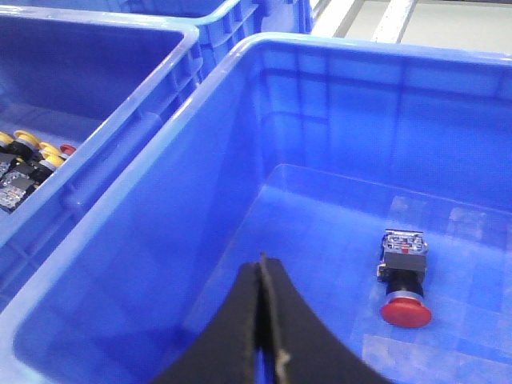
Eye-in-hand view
Determine the physical width of the red button at 406,312.
(A) 0.035 m
(B) 0.024 m
(C) 0.016 m
A
Which one is less deep in the scene, the red button at 406,312 or the blue box at 225,22?
(A) the blue box
(B) the red button
B
Where along the depth axis is the blue crate at 314,144, counting from the camera?
(A) 0.401 m
(B) 0.804 m
(C) 0.200 m
A
